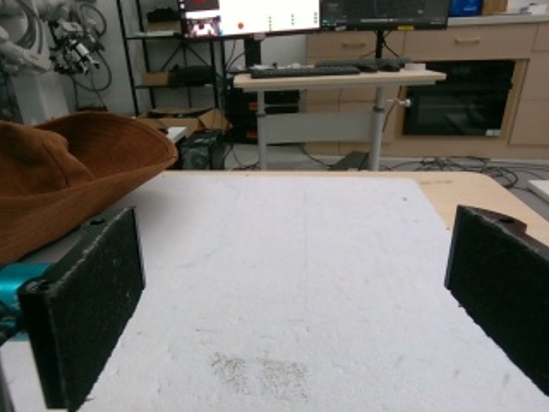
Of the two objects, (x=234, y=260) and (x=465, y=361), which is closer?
(x=465, y=361)

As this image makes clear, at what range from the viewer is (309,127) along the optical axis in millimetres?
1925

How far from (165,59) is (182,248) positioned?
3.407 meters

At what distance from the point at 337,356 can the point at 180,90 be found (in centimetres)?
334.6

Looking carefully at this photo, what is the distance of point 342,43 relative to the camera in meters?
2.425

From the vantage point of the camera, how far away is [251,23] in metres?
1.650

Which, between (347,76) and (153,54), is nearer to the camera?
(347,76)

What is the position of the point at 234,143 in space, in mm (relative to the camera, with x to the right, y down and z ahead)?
(-332, -511, 3031)

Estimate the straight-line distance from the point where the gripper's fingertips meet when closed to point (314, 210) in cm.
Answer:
25.8

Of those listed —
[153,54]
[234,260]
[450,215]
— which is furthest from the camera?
[153,54]

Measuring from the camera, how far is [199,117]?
8.732 ft

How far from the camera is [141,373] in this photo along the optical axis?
0.630ft

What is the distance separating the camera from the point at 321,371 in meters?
0.195

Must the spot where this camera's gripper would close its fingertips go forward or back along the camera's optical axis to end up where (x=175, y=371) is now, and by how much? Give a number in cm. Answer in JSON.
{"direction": "forward", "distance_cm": 8.1}

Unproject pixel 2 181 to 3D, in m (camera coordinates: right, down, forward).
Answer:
(-0.231, -0.021, 0.303)

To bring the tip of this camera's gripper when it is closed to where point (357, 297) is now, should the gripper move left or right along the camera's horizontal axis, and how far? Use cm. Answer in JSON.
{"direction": "right", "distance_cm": 5.2}

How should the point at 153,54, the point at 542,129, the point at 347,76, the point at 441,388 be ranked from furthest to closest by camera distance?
the point at 153,54 > the point at 542,129 > the point at 347,76 > the point at 441,388

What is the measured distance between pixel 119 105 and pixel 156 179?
3.355m

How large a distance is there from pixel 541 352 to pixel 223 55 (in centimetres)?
338.7

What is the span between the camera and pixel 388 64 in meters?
1.606

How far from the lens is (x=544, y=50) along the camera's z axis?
2.300m

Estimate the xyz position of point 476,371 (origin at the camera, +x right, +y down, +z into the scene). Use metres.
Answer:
(0.103, 0.085, 0.195)

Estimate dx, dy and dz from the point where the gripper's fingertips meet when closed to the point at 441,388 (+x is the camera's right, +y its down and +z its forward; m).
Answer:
(0.078, 0.083, 0.073)

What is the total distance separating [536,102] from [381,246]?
2.712 m

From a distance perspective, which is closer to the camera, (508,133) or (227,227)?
(227,227)

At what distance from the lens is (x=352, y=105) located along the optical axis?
244.2 centimetres

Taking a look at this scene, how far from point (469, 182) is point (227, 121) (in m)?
2.635
